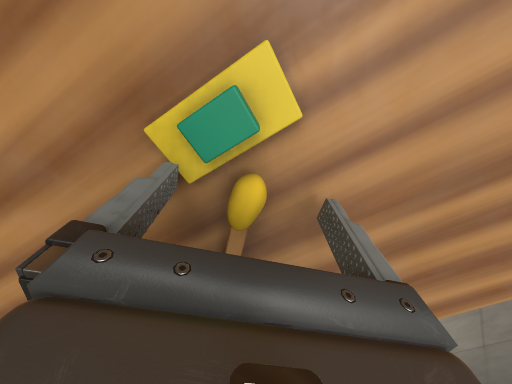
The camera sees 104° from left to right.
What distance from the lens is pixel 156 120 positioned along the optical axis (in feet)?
0.449

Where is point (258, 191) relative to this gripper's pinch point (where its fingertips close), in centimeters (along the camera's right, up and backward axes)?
(0.4, 0.1, 1.3)

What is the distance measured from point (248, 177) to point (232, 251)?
85mm

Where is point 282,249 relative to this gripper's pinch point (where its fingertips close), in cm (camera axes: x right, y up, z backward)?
(3.0, -5.9, -5.6)

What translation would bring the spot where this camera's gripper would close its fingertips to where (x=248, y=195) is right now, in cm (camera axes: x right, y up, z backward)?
(-0.3, -0.2, 1.3)

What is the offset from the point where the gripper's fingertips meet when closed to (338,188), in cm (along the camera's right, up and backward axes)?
(7.3, 0.4, -2.1)

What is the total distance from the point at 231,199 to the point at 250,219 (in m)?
0.020

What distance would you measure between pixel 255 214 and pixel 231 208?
0.018m

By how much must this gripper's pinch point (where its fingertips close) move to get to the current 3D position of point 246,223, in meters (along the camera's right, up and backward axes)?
(-0.005, -0.022, 0.004)

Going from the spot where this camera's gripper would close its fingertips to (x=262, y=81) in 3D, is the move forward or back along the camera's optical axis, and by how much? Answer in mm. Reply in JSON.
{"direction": "back", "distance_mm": 27}

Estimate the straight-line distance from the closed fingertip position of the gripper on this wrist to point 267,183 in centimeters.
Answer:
2.3

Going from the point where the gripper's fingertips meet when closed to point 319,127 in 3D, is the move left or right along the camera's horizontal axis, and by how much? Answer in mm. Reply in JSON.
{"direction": "right", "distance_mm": 49}

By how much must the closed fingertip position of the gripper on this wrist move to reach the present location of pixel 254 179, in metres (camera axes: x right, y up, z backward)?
(0.001, 0.009, 0.012)

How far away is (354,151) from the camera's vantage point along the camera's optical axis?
0.517 feet

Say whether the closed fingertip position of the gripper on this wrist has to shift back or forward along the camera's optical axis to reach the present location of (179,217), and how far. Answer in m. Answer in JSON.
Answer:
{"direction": "forward", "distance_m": 0.035}

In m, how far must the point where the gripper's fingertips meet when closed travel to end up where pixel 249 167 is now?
0.024

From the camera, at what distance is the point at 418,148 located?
0.514 feet

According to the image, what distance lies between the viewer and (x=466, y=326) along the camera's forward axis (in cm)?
166.3

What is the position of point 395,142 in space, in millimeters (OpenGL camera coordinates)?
(107, 38, -154)

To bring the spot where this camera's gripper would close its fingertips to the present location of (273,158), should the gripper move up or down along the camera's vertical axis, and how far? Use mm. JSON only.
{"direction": "up", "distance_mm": 27}
